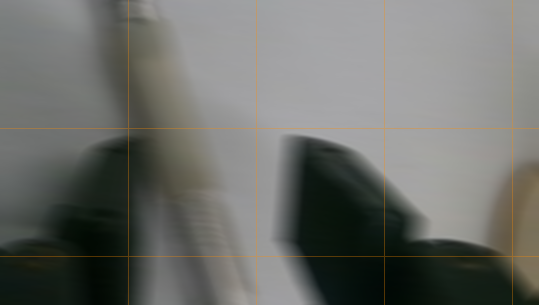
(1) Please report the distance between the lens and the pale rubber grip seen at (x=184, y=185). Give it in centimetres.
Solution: 11
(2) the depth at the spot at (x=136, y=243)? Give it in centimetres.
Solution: 8
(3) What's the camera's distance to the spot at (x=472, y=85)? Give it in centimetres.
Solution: 22
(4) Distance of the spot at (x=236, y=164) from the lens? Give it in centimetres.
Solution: 13
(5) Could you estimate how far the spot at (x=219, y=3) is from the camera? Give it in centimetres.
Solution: 13
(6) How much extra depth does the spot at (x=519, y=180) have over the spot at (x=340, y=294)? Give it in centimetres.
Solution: 17
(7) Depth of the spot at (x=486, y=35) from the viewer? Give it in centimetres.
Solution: 23
